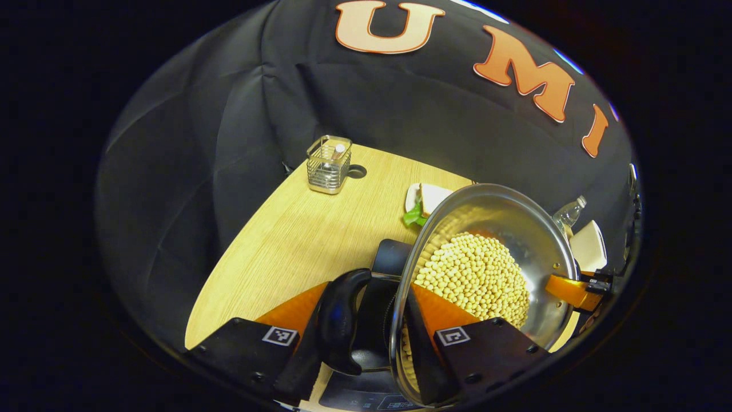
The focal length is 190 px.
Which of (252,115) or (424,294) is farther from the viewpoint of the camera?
(252,115)

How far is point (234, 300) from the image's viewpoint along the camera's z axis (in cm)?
20.9

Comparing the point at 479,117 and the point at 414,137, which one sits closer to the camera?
the point at 479,117

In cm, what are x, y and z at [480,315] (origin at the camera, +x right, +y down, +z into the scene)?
(12.7, 13.4, 14.1)

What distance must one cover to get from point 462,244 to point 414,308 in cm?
13.9

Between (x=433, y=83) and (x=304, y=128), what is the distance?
1.866 feet

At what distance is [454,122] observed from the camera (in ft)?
1.545

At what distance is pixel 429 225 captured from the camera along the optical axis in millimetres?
132

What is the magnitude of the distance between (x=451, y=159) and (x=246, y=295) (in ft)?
2.373

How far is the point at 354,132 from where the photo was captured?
65.9cm

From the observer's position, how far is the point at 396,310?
0.095 m

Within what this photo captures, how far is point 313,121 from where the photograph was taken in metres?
0.693

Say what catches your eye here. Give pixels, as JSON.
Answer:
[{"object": "black induction cooktop", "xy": [392, 257]}, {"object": "soybeans", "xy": [475, 277]}]

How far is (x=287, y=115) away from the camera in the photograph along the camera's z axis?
661mm

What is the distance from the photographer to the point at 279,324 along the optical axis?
7.4 cm

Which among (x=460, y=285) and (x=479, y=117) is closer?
(x=460, y=285)

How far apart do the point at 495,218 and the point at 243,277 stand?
1.328ft

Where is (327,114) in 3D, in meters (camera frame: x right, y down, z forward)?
(-0.154, -0.429, 0.629)
